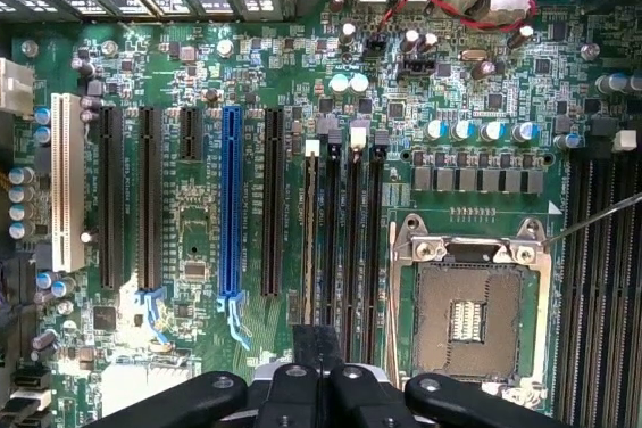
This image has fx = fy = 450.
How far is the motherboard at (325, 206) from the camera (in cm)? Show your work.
Physical size ≈ 26.7 cm
Endpoints: (21, 218), (567, 197)
Size in pixels = √((567 − 21)² + (218 − 197)²) = 546 px
Depth = focal length × physical size ÷ size in pixels = 450 × 26.7 ÷ 546 = 22.0 cm
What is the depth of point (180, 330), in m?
0.23
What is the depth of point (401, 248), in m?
0.21
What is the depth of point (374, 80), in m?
0.21
